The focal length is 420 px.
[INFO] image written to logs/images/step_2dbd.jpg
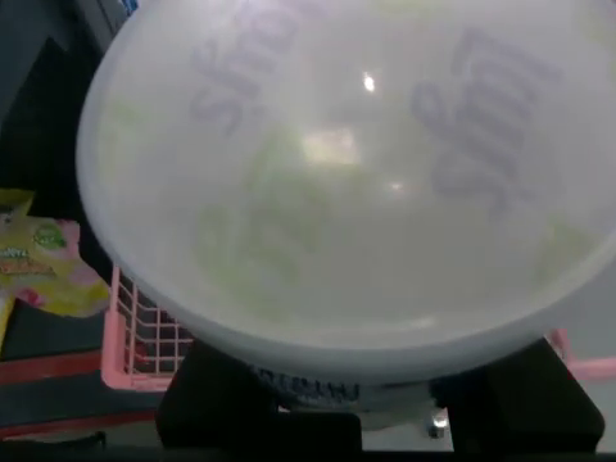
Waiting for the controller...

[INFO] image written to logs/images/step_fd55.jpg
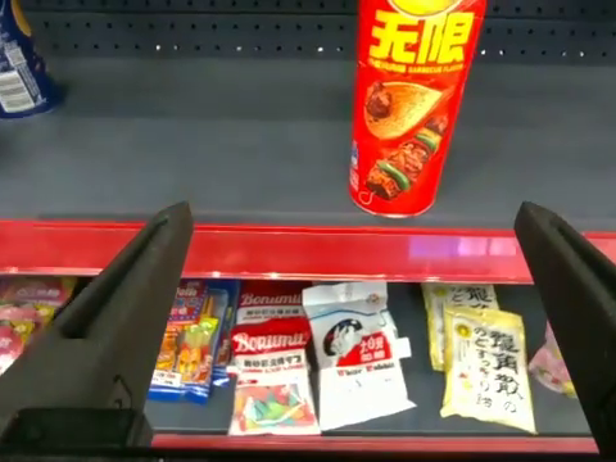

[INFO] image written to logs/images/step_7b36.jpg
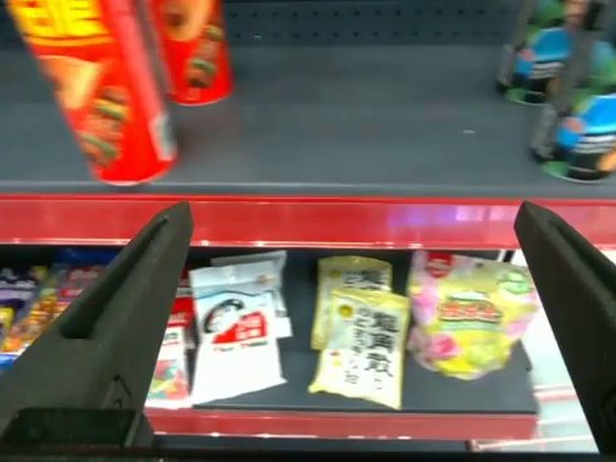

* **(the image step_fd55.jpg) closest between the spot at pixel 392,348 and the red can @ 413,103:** red can @ 413,103
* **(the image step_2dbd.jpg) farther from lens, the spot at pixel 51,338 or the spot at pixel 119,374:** spot at pixel 51,338
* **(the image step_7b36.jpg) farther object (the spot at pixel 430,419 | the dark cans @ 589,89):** spot at pixel 430,419
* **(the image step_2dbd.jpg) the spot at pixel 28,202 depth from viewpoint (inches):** 27.9
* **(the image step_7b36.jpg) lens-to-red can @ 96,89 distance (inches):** 10.8
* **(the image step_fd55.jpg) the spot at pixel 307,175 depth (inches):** 13.1
